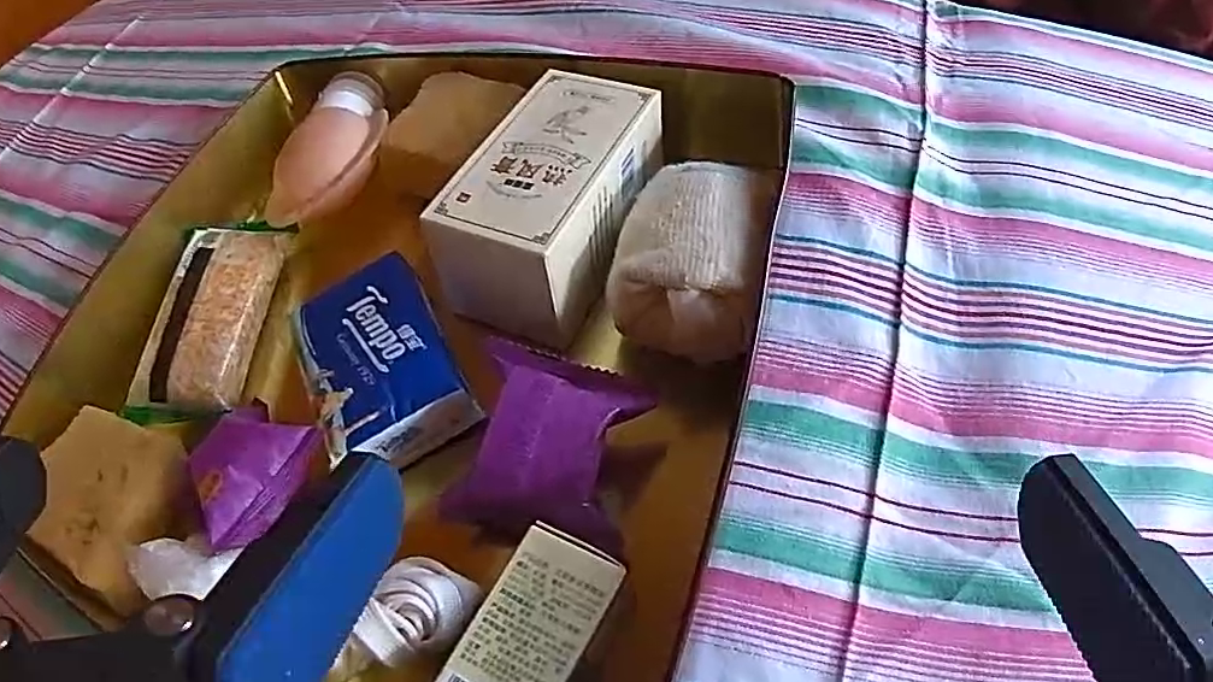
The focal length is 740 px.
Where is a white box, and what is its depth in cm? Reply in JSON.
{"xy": [547, 206], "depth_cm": 24.1}
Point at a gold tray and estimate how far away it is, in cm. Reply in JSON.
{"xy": [113, 266], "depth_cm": 24.6}
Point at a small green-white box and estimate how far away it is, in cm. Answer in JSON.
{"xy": [523, 652], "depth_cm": 16.2}
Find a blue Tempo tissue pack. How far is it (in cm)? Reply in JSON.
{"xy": [384, 351], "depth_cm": 22.9}
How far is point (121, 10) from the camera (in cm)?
54.2
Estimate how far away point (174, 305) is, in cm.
25.1
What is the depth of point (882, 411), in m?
0.249
